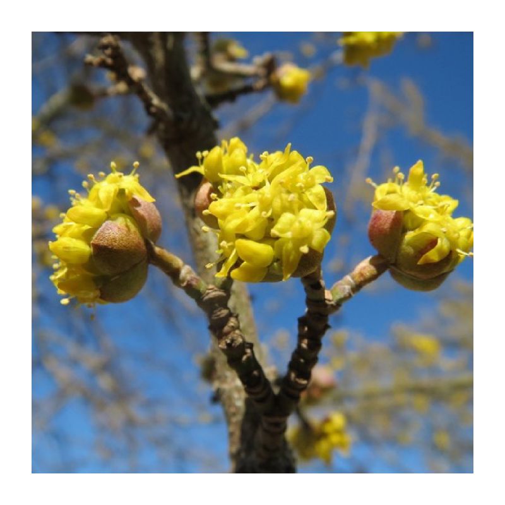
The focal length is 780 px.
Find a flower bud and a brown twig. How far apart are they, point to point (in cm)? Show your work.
Flower bud: pixel (105, 240), depth ≈ 8.9 cm
Brown twig: pixel (312, 343), depth ≈ 9.5 cm
Difference across the image ≈ 2.7 cm
Depth difference = 9.5 - 8.9 = 0.6 cm
Total distance = √(difference across the image² + depth difference²) = √(2.7² + 0.6²) = 2.8 cm
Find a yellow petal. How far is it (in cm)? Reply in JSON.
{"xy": [71, 250], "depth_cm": 9.0}
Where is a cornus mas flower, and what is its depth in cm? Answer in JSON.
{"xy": [264, 211], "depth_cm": 8.5}
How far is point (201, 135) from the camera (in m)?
0.12
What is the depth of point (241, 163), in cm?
9.2
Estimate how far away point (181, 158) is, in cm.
11.9
